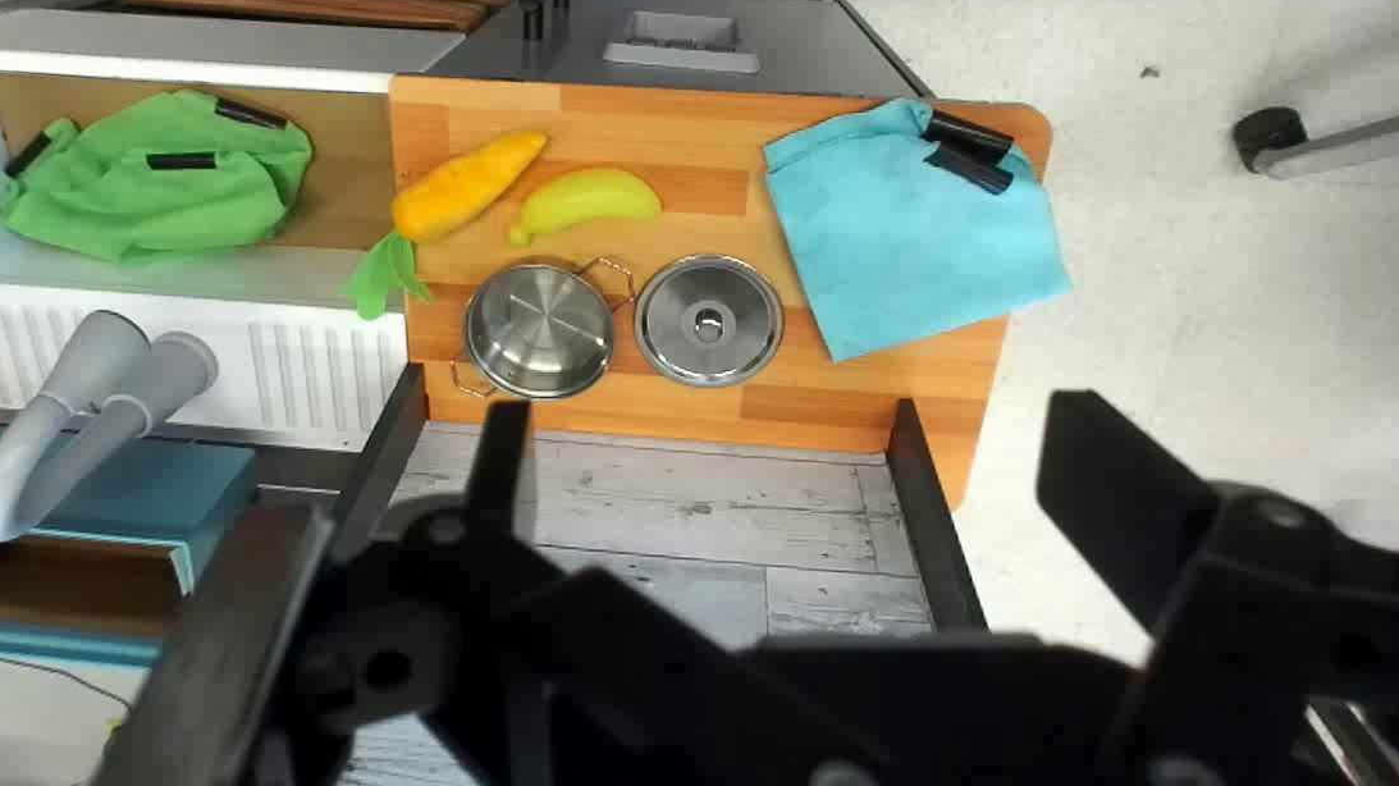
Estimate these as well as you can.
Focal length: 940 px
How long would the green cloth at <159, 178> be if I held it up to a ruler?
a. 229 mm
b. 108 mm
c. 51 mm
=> a. 229 mm
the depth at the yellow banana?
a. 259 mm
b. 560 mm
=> b. 560 mm
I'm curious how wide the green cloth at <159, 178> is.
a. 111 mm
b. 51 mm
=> a. 111 mm
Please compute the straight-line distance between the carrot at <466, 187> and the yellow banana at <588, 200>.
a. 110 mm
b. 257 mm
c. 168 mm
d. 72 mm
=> d. 72 mm
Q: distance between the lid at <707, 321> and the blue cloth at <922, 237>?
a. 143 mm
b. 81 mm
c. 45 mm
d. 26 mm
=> a. 143 mm
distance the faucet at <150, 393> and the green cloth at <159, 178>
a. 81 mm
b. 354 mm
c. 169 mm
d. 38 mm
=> c. 169 mm
